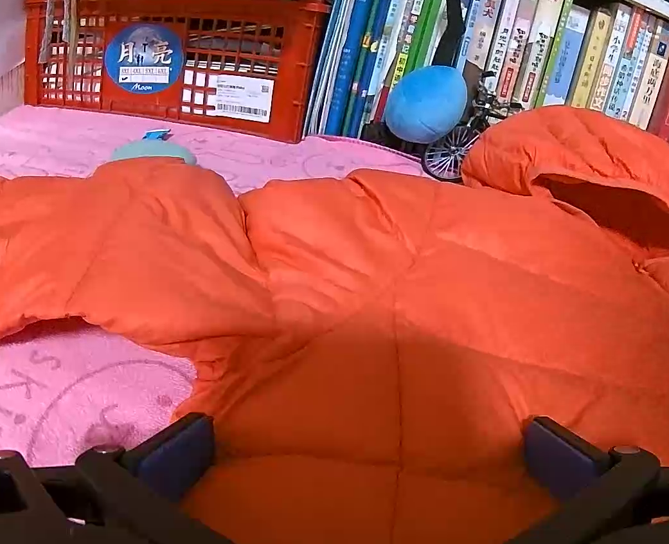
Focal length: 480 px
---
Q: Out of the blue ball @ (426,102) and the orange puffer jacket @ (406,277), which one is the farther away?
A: It's the blue ball.
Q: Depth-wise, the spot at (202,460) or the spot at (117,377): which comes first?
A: That would be the spot at (202,460).
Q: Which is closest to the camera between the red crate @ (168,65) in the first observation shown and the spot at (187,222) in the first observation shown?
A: Should be the spot at (187,222) in the first observation shown.
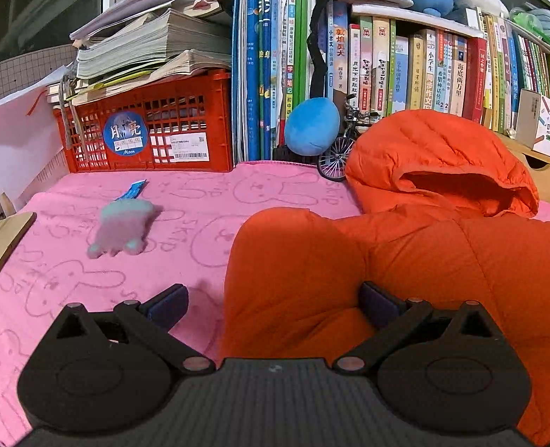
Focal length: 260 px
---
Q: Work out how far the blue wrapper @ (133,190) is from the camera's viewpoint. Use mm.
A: Estimated at 304 mm.
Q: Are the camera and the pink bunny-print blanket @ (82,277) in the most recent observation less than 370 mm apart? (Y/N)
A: Y
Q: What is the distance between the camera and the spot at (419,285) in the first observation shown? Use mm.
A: I'd say 187 mm.
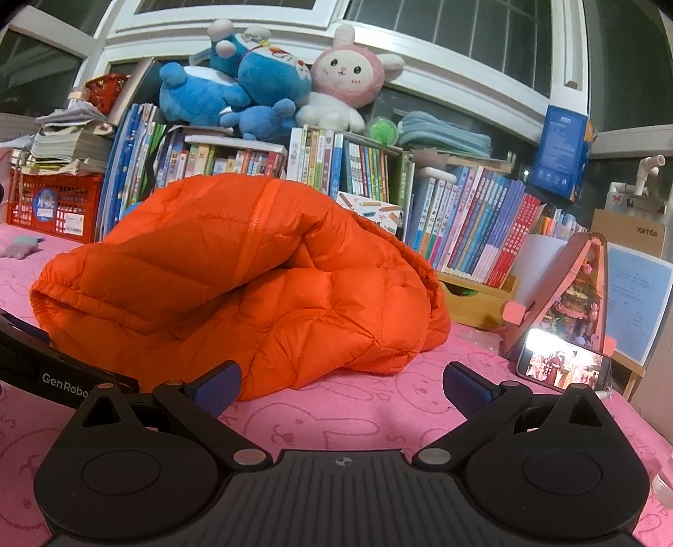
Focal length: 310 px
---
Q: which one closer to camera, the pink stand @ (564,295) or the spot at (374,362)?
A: Pretty sure it's the spot at (374,362).
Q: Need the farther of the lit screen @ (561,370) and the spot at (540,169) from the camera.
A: the spot at (540,169)
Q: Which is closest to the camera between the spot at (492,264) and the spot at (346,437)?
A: the spot at (346,437)
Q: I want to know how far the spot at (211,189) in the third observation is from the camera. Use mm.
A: About 283 mm.
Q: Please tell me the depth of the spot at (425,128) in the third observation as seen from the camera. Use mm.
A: 555 mm from the camera.
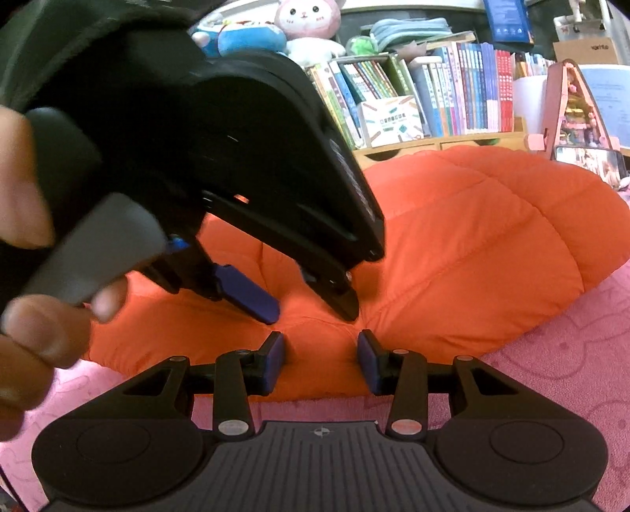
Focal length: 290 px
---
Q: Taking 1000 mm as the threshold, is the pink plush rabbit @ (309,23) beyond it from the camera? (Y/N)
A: N
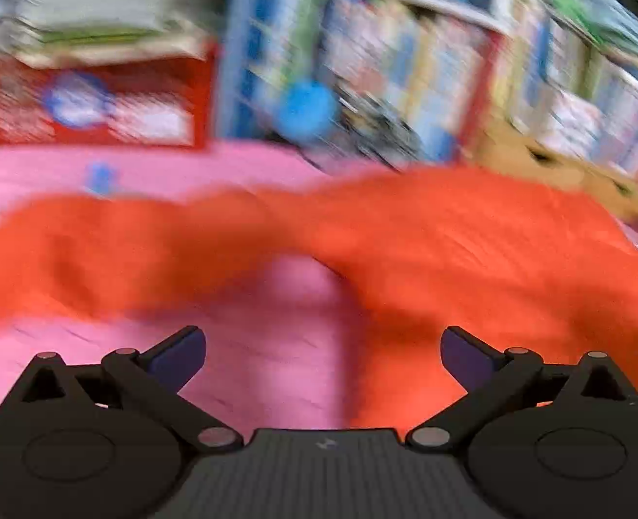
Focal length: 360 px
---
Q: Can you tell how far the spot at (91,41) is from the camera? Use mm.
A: Approximately 252 mm.
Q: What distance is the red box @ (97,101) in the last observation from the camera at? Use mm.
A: It's 351 mm away.
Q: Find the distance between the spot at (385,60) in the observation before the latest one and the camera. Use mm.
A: Maybe 517 mm.
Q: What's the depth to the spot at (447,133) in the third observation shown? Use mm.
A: 561 mm, roughly.
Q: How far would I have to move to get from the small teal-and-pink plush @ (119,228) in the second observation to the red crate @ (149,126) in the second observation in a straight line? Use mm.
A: I get 191 mm.
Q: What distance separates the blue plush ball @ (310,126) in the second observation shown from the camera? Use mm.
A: Its depth is about 285 mm.
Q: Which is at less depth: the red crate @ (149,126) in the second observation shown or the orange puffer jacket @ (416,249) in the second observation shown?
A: The orange puffer jacket is closest.
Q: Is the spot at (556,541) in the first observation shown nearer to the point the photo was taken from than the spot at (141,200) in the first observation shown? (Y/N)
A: Y
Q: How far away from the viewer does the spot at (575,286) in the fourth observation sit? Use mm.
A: That's 114 mm.
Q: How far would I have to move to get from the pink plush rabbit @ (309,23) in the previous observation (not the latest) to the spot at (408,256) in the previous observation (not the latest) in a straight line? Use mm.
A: That's roughly 649 mm.
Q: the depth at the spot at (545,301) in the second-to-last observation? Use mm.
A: Somewhere near 118 mm.
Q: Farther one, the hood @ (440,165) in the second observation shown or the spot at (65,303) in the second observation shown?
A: The farther one is the hood @ (440,165) in the second observation shown.
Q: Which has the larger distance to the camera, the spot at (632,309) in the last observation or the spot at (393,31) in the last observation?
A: The spot at (393,31) in the last observation is more distant.
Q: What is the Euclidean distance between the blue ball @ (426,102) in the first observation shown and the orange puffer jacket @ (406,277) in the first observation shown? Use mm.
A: 244 mm
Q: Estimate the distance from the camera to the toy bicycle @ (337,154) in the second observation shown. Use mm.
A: That's 315 mm.
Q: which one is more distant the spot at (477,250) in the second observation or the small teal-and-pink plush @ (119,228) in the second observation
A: I think the small teal-and-pink plush @ (119,228) in the second observation.
